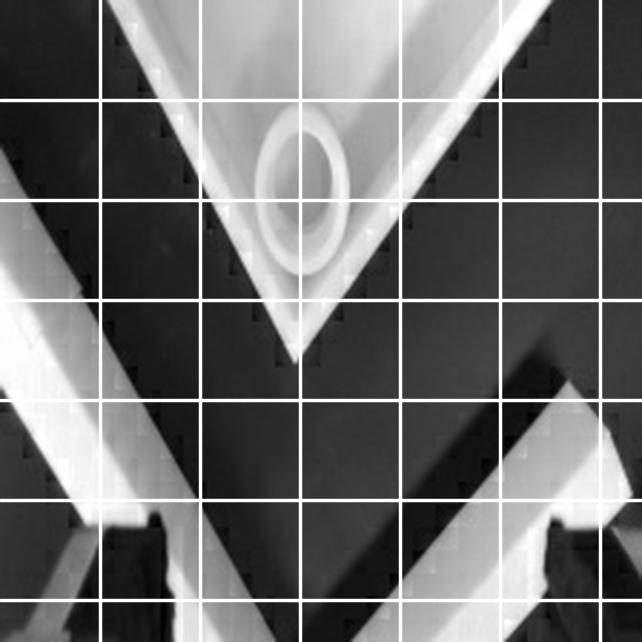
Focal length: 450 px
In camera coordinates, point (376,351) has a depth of 199 mm.
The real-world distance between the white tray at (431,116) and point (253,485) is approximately 119 mm.
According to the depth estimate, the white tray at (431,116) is 165 mm from the camera.
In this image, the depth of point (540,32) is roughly 179 mm.
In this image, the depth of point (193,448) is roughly 205 mm.
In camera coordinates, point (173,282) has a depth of 191 mm.
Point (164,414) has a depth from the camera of 201 mm.
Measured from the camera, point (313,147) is 182 mm away.
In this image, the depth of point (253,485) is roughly 208 mm.
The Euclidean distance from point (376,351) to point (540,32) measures 97 mm.
